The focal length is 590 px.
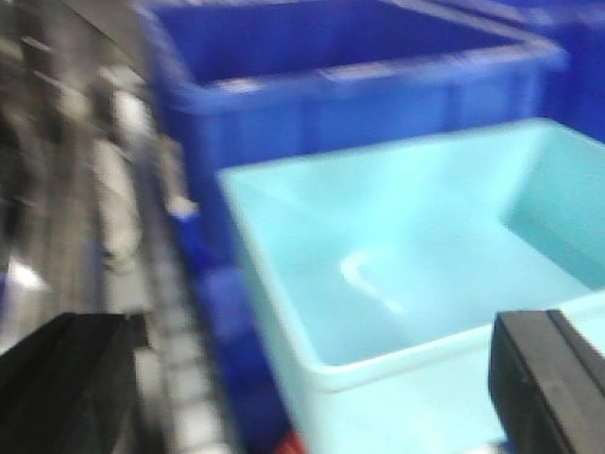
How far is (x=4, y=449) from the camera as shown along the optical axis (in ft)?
0.264

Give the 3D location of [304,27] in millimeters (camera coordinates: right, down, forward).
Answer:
(4, -297, 864)

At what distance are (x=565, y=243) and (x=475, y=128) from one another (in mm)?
132

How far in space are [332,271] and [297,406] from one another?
0.206 metres

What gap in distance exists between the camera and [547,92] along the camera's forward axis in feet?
2.220

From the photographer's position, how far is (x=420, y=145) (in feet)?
1.746

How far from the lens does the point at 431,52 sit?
2.294 feet

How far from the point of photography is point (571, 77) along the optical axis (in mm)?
684

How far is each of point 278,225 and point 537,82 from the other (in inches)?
11.09

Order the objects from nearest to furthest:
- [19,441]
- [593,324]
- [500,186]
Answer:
[19,441] → [593,324] → [500,186]

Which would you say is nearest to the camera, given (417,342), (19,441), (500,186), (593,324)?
(19,441)

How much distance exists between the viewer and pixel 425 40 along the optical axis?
72.3 centimetres

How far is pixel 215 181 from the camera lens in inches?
20.02

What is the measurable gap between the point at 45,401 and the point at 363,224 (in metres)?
0.464

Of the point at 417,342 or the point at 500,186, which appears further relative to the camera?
the point at 500,186

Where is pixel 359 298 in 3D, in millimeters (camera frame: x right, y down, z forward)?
(47, 59, 500)

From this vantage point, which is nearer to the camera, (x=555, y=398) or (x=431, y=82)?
(x=555, y=398)

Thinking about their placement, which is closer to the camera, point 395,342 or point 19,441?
point 19,441

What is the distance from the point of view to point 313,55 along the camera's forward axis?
2.893 feet

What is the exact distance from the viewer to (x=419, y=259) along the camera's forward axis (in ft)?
1.775

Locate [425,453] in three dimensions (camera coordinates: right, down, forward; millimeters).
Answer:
(69, 127, 350)

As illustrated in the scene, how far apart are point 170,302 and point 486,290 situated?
0.282 metres

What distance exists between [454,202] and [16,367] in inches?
19.46
